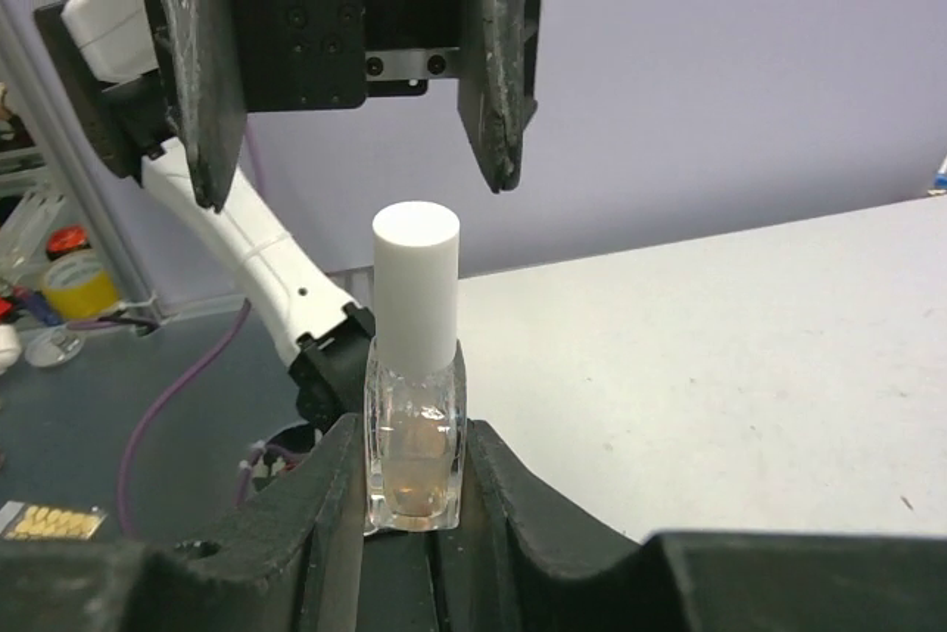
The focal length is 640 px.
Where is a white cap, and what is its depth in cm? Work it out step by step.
Pixel: (416, 280)
Edge pixels: (416, 201), (416, 376)
Size in the image = 376 - 201 = 175 px
Real size ~ 3.2 cm
Depth = focal length * real size / size in the image = 640 * 3.2 / 175 = 11.7 cm
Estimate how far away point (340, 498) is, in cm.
9.7
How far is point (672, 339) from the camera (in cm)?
66.6
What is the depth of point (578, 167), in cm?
76.3
